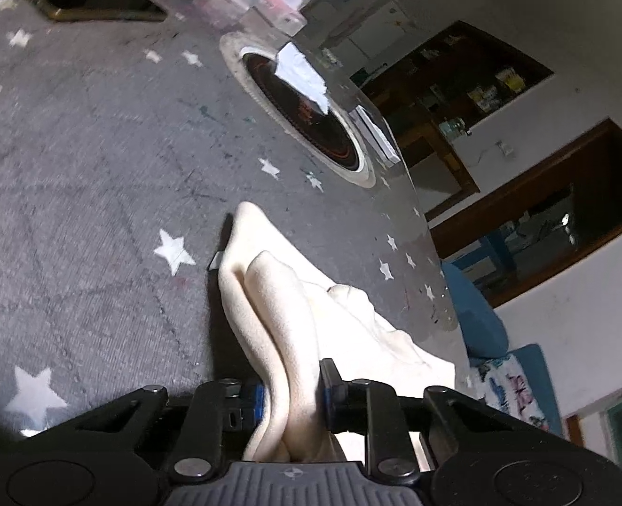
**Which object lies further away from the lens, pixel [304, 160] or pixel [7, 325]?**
pixel [304, 160]

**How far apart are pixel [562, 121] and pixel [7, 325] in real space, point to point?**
~3106 mm

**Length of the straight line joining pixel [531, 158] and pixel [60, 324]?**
~2847 mm

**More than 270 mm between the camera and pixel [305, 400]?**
no

